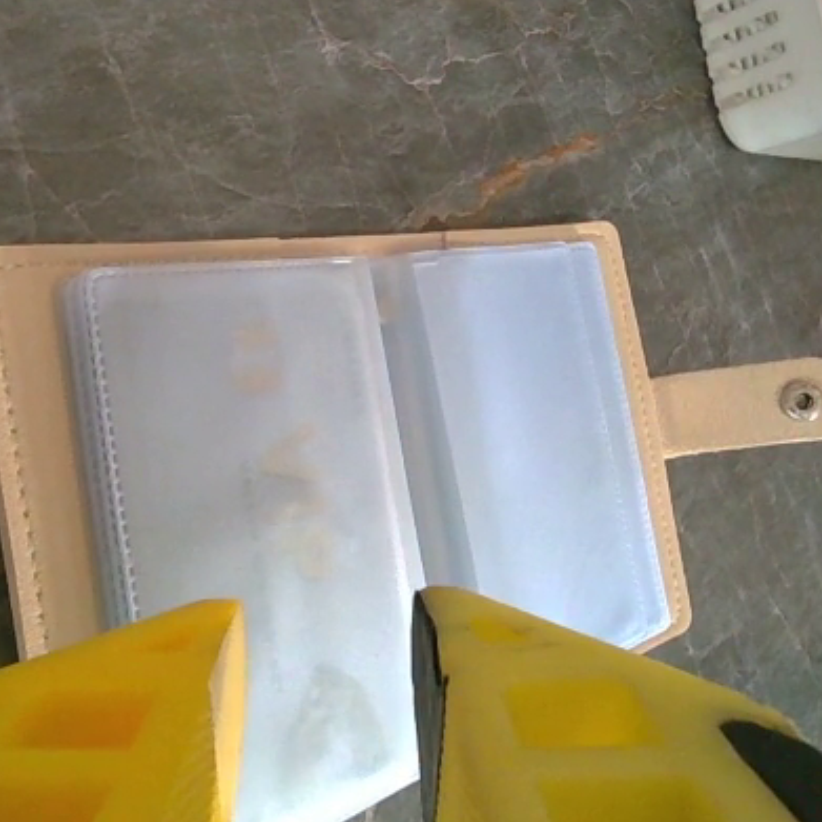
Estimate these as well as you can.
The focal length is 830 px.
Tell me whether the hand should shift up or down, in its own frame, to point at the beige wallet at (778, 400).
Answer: Down.
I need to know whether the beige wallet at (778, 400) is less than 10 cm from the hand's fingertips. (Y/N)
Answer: N.
